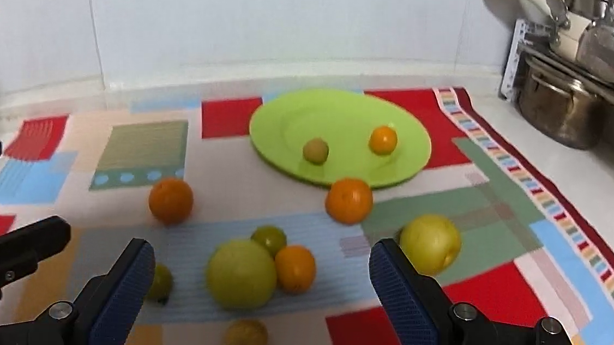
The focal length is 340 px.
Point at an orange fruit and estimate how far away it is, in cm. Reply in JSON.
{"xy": [170, 198], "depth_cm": 27.3}
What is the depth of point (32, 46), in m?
0.399
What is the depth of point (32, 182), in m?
0.330
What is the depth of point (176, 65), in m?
0.459
